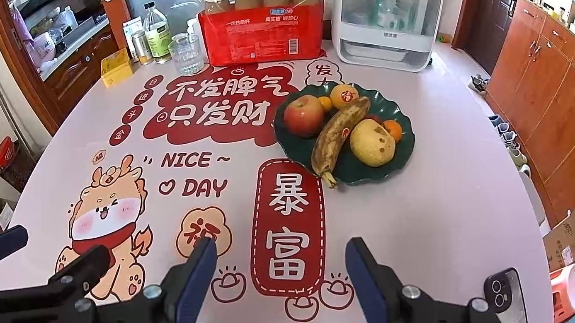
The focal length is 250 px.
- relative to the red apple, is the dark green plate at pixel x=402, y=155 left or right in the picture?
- right
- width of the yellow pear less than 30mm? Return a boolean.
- false
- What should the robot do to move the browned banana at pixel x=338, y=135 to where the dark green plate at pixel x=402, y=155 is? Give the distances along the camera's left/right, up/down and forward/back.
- right by 107mm, down by 26mm, forward by 12mm
